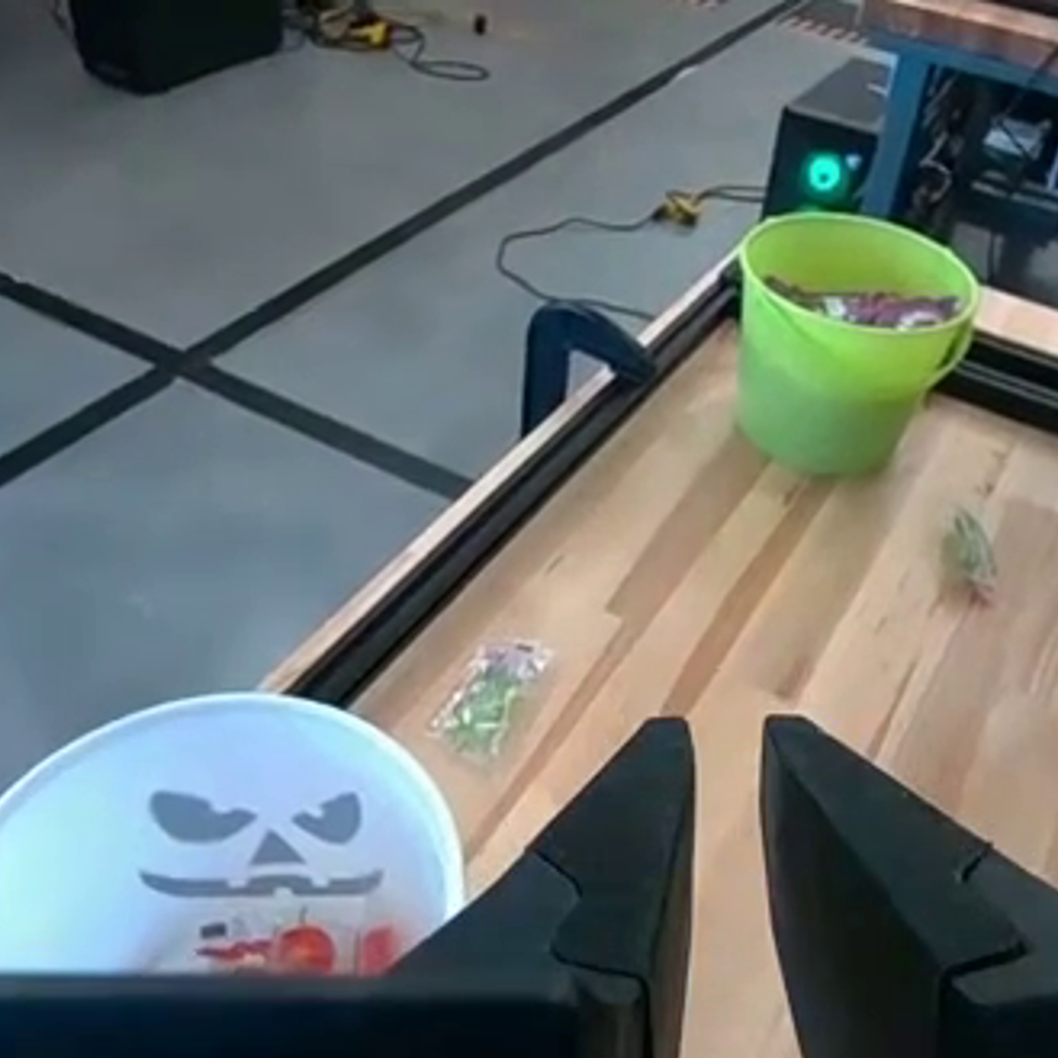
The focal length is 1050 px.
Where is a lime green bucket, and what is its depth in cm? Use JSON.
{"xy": [837, 374], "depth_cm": 60.8}
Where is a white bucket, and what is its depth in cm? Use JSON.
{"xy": [236, 815], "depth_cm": 38.2}
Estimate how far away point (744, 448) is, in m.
0.68
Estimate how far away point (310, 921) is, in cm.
39.5
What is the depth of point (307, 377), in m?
2.18
